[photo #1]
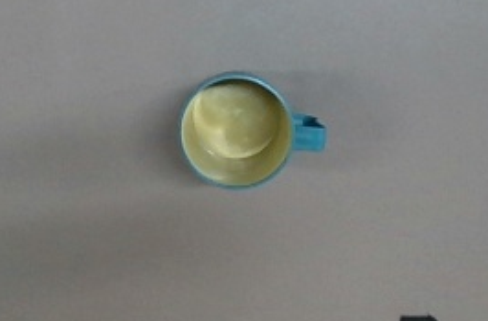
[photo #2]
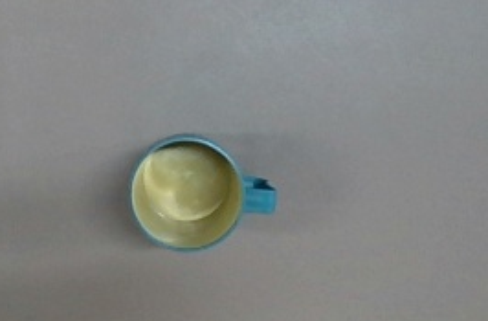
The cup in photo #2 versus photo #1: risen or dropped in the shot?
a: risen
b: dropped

b

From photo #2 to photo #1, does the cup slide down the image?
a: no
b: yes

a

